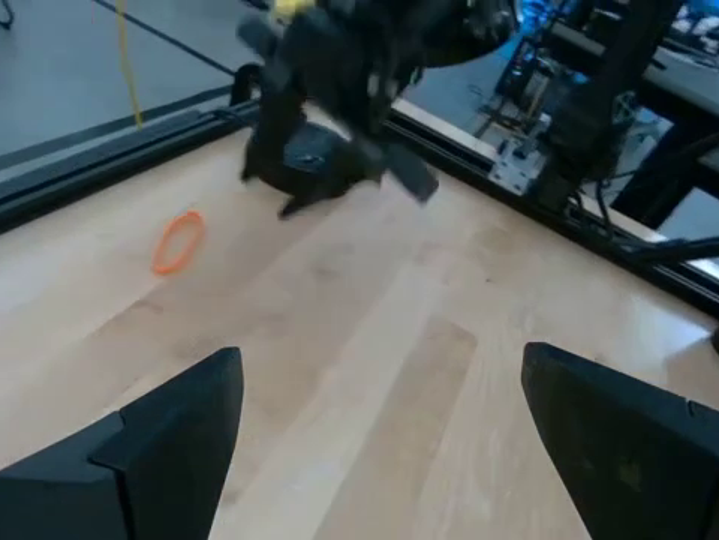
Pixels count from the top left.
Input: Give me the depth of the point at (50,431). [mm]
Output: Looks like 259 millimetres.
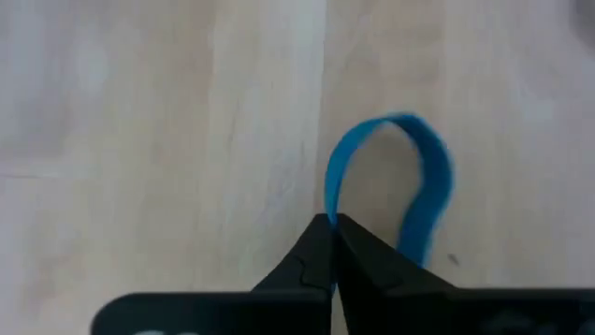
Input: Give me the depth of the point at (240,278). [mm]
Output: Looks like 125 millimetres.
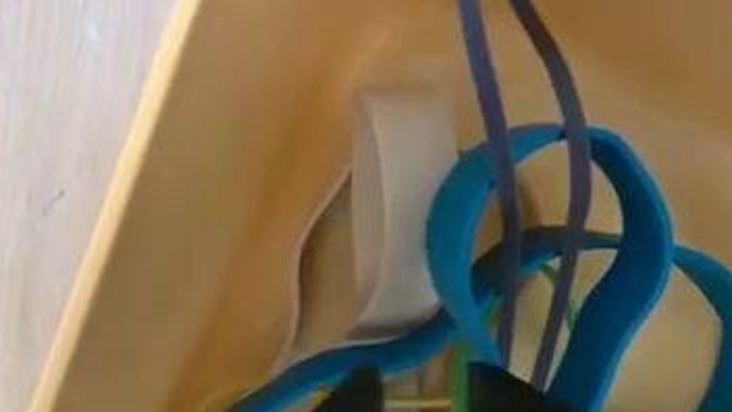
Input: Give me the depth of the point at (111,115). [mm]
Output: Looks like 166 millimetres.
